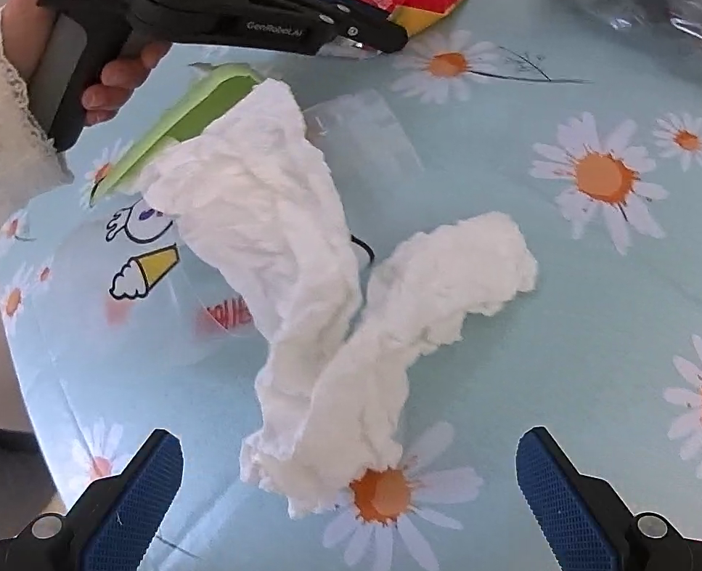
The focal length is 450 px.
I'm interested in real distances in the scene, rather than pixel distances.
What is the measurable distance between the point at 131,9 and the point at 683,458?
25.7cm

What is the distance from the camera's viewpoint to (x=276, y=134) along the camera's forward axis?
132 mm

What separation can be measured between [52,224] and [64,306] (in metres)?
0.102

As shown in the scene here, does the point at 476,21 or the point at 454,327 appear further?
the point at 476,21

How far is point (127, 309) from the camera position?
237 mm

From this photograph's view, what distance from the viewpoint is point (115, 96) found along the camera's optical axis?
0.179 m

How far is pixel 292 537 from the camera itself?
0.155m

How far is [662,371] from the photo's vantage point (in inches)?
5.10

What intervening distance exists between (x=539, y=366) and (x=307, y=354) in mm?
83

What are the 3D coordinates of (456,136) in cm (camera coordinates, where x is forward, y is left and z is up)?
(19.8, -4.9, 7.0)

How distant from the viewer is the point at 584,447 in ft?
0.431

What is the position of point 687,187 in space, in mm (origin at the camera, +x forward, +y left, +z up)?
(148, -143, 44)

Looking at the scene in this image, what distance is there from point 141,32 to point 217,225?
0.087 meters

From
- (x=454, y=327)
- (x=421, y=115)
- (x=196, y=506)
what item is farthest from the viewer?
(x=421, y=115)

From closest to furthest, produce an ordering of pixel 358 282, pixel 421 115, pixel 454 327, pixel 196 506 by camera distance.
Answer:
1. pixel 358 282
2. pixel 454 327
3. pixel 196 506
4. pixel 421 115

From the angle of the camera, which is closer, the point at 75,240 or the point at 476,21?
the point at 476,21

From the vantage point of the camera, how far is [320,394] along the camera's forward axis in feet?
0.412

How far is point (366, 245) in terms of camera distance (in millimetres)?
192

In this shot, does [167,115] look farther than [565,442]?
Yes

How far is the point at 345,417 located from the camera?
5.18 inches

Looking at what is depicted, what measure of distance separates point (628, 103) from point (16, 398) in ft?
2.747

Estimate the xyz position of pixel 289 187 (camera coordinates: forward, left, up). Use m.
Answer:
(0.127, 0.018, 0.028)

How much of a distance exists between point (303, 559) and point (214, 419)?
2.91 inches
